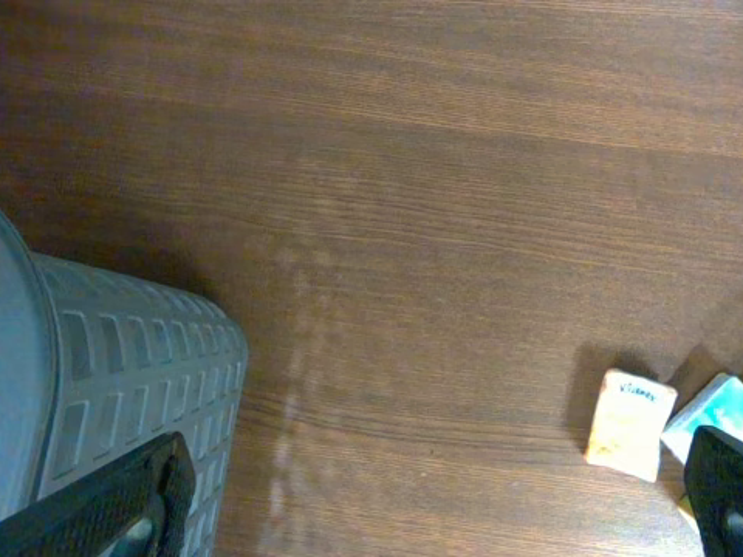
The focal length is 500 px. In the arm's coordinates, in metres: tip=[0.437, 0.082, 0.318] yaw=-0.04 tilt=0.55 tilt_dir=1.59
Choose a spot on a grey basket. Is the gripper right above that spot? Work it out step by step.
Grey basket: at (85, 386)
Going straight down, the gripper lands at: (455, 357)
Offset right in the picture ≈ -0.148 m
Offset up in the picture ≈ -0.002 m
Picture right, in the arm's axes = (cos(yaw), sin(yaw)) = (cos(-0.04), sin(-0.04)) = (0.999, -0.040)
Picture up, in the arm's axes = (-sin(yaw), cos(yaw)) = (0.040, 0.999)
Move = offset right × picture right + offset up × picture up = -0.148 × (0.999, -0.040) + (-0.002) × (0.040, 0.999) = (-0.148, 0.004) m
New position = tip + move = (0.437, 0.082) + (-0.148, 0.004) = (0.289, 0.086) m
Distance to move = √((-0.148)² + 0.004²) = 0.148 m
Lined up (within 0.02 m)? 0.148 ≥ 0.02, so no
